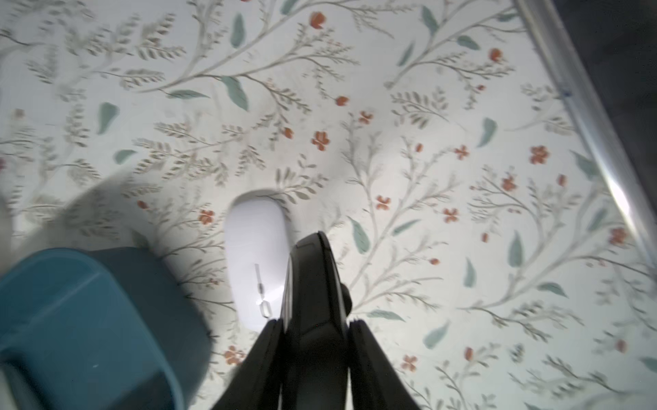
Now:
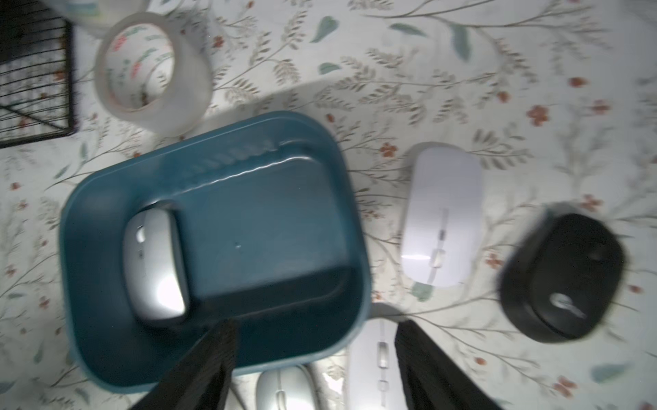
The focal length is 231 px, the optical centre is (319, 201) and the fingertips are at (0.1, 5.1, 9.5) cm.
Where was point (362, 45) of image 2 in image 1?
[148, 122]
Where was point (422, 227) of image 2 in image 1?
[244, 286]
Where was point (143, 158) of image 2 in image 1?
out of view
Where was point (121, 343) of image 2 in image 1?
out of view
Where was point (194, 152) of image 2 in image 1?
out of view
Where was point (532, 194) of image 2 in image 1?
[337, 211]
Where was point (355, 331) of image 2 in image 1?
out of view
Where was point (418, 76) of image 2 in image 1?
[209, 137]
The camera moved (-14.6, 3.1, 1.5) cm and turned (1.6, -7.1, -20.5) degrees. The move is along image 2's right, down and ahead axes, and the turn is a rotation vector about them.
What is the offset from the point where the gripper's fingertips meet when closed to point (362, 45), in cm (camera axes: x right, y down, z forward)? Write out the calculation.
Same point in image 1: (148, 122)
Lens distortion: small
Corrected for the turn = (148, 122) rotated by (-1.6, 7.1, 20.5) degrees = (223, 89)
Shift in x = 223 - 362 = -139 px
Pixels from centre = 223 - 319 = -96 px
Depth = (focal length · move right - pixels from centre · move ahead) / shift = (231 · (-14.6) - (-96) · 1.5) / (-139) = (-3372.6 - (-144)) / (-139) = -3228.6 / (-139) = 23.2 cm
Right of the camera ≈ 4.4 cm
Down from the camera ≈ -14.7 cm
Offset = (right, down, depth) - fingertips = (4.4, -14.7, 23.2) - (0.1, 5.1, 9.5) = (4.3, -19.8, 13.7) cm
If I closed now, would that point be between the fingertips? no
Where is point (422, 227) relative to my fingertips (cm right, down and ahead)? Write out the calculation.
Same point in image 1: (244, 286)
Lens distortion: small
Corrected for the turn = (244, 286) rotated by (-1.6, 7.1, 20.5) degrees = (248, 264)
Shift in x = 248 - 422 = -174 px
Pixels from centre = 248 - 319 = -71 px
Depth = (focal length · move right - pixels from centre · move ahead) / shift = (231 · (-14.6) - (-71) · 1.5) / (-174) = (-3372.6 - (-106.5)) / (-174) = -3266.1 / (-174) = 18.8 cm
Right of the camera = (x - centre x) · depth / focal length = (422 - 319) · 18.8 / 231 = 8.4 cm
Down from the camera = (y - centre y) · depth / focal length = (227 - 201) · 18.8 / 231 = 2.1 cm
Offset = (right, down, depth) - fingertips = (8.4, 2.1, 18.8) - (0.1, 5.1, 9.5) = (8.3, -3.0, 9.3) cm
If I closed now, would that point be between the fingertips? no
